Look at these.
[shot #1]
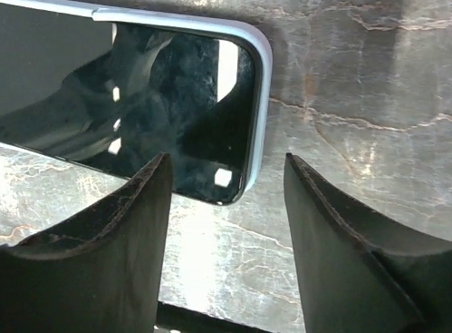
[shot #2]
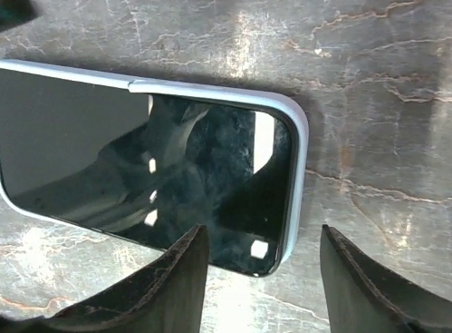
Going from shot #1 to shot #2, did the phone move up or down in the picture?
down

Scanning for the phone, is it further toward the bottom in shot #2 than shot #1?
yes

